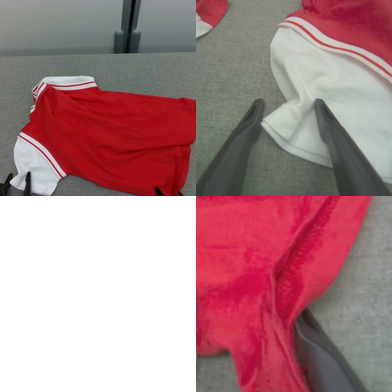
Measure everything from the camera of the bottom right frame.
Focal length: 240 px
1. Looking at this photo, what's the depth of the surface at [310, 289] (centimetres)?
Maybe 9.9 cm.
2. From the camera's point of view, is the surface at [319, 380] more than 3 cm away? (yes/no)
yes
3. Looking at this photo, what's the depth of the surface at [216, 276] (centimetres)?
Around 11.0 cm.
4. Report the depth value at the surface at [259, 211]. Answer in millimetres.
Estimated at 122 mm.
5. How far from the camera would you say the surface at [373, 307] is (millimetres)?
Estimated at 100 mm.
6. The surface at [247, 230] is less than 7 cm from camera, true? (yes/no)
no
